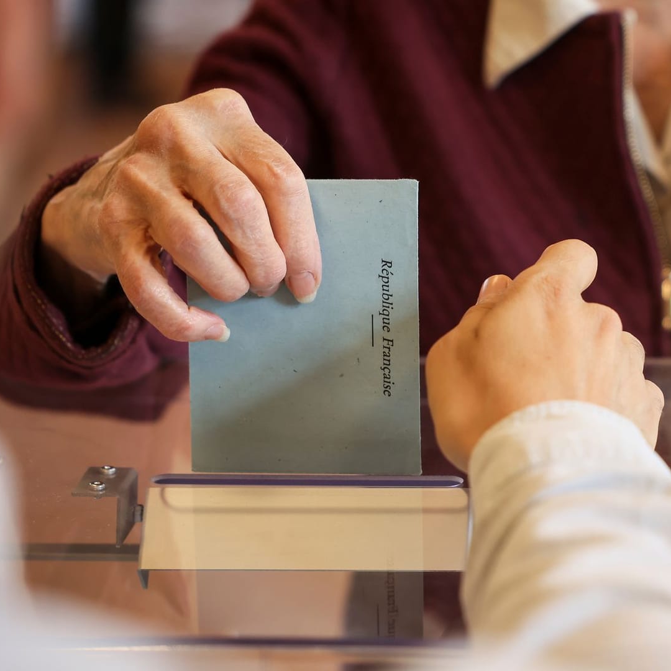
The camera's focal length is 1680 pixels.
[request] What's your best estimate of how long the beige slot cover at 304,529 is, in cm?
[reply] 12.3 cm
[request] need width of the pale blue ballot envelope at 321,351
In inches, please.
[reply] 3.9 in
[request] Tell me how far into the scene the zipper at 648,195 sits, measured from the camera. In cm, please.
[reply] 94.8 cm
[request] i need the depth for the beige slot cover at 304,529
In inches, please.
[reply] 25.3 in
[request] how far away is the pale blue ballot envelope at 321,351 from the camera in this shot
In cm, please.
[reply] 63.2 cm
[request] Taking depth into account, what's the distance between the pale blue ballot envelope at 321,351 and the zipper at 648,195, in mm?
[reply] 357 mm
